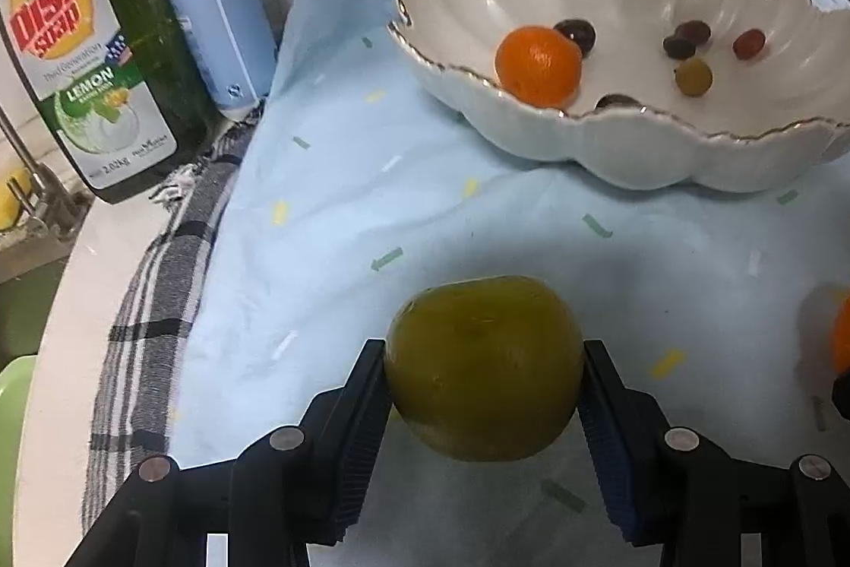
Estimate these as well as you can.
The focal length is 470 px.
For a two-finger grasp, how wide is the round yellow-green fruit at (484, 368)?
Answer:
The real-world width of the round yellow-green fruit at (484, 368) is close to 4.4 centimetres.
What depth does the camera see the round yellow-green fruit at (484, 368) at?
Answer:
The round yellow-green fruit at (484, 368) is at a depth of 9.0 centimetres.
